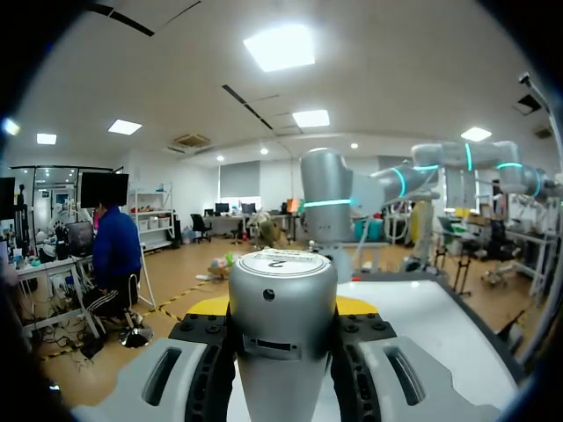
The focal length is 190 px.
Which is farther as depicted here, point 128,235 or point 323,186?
point 128,235

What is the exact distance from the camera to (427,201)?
1.77 meters

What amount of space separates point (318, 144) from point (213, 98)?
2812mm

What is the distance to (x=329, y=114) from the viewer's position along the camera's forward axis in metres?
2.87

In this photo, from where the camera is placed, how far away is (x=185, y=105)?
2122mm

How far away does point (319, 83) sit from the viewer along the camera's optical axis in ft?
6.31

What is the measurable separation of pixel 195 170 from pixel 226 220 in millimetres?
1868

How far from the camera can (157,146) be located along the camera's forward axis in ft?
11.49

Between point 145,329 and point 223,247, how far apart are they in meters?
3.39

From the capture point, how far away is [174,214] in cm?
443.3

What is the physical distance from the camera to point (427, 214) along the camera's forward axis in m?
1.79

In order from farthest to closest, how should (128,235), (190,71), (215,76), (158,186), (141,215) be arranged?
1. (158,186)
2. (141,215)
3. (215,76)
4. (190,71)
5. (128,235)

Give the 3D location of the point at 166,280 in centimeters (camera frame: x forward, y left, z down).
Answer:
(222.9, 175.8, 93.3)

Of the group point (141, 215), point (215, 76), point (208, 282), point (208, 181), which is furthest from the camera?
point (208, 181)

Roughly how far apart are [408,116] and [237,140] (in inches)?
147.14

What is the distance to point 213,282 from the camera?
7.823ft

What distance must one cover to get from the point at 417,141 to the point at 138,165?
22.096ft

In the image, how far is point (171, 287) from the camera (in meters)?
2.07

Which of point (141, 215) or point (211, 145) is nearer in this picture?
point (141, 215)

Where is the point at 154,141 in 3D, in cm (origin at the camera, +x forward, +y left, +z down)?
(314.2, 293.8, -171.3)

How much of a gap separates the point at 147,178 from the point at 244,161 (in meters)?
2.98

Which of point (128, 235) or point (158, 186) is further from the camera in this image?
point (158, 186)

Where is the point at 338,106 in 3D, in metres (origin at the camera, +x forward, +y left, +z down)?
(2.544, -0.843, -1.792)
